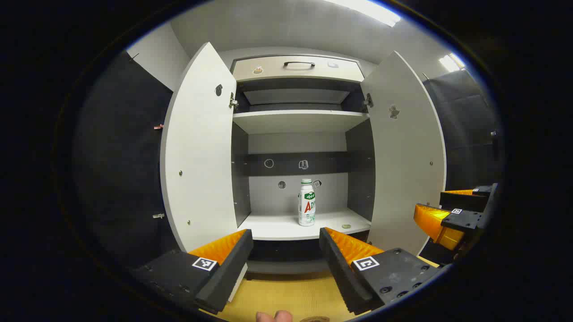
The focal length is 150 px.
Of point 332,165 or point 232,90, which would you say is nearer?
point 232,90

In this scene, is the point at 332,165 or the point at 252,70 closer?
the point at 252,70

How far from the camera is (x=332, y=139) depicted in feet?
2.335

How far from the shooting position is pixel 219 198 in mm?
324

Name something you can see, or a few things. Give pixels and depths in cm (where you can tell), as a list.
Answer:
- small round disc (345, 226): 45.6 cm
- wooden tabletop (277, 295)
- white bottle (306, 203): 49.8 cm
- dark handle (299, 62): 41.9 cm
- coaster (314, 319)

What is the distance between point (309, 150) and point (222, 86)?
0.518 meters

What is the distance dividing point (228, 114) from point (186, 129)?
0.213 m

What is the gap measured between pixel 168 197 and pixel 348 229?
0.532 m

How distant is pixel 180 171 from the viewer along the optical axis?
193 mm

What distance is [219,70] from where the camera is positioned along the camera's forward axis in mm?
280

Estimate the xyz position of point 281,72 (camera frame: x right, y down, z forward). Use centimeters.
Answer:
(-1.5, -37.9, 43.0)

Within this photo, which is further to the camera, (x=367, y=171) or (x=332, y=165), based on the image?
(x=332, y=165)

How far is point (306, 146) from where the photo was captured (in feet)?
2.326

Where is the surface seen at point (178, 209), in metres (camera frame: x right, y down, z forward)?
(-0.175, 0.087, 0.173)

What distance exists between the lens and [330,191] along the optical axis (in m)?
0.701

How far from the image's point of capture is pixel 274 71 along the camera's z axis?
16.95 inches

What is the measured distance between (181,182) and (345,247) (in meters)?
0.251

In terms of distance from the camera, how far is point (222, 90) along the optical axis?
0.325 meters
